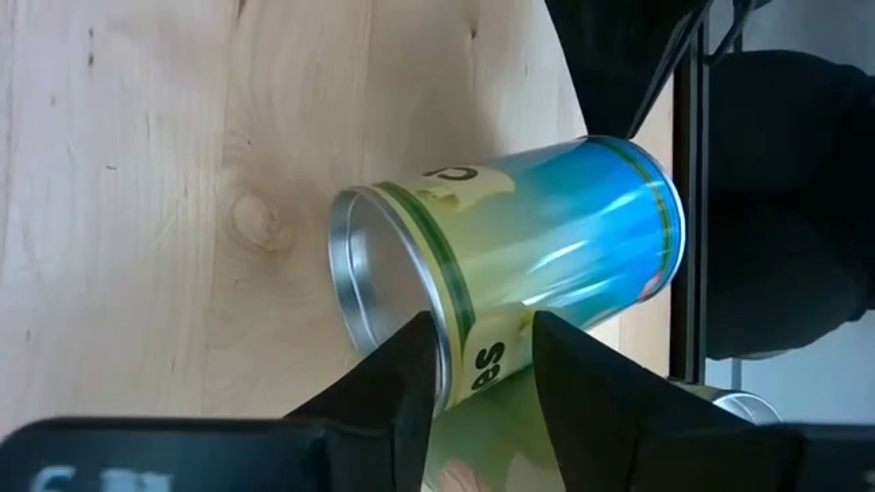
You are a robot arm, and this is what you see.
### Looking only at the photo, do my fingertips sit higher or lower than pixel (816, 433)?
In the photo, the fingertips appear higher than pixel (816, 433).

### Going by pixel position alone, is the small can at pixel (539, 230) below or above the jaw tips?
In the 2D image, the small can at pixel (539, 230) is above the jaw tips.

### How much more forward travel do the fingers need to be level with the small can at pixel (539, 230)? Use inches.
Around 0.5 in to go.

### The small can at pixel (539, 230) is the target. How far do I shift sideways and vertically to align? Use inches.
Approximately 0.6 in to the right and 0.8 in up.

